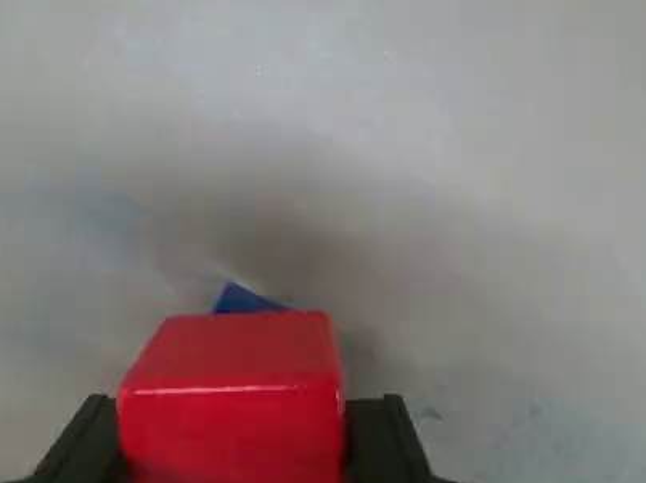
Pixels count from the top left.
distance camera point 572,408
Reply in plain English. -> In this image, the depth of point 572,408 is roughly 0.248 m.
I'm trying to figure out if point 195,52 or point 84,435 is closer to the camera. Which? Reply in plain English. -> Comparing point 195,52 and point 84,435, the smaller distance from the camera belongs to point 84,435.
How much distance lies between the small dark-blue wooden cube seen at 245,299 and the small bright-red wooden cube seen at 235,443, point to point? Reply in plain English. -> The segment joining the small dark-blue wooden cube seen at 245,299 and the small bright-red wooden cube seen at 235,443 has a length of 0.112 m.
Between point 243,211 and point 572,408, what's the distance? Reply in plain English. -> The segment joining point 243,211 and point 572,408 has a length of 0.149 m.
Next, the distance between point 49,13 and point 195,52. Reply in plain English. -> The segment joining point 49,13 and point 195,52 has a length of 0.055 m.
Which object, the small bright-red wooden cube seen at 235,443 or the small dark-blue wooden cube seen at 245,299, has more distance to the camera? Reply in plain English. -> Between the small bright-red wooden cube seen at 235,443 and the small dark-blue wooden cube seen at 245,299, the greater distance from the camera belongs to the small dark-blue wooden cube.
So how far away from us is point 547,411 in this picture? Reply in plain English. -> Along the camera's viewing axis, point 547,411 is 0.248 m out.
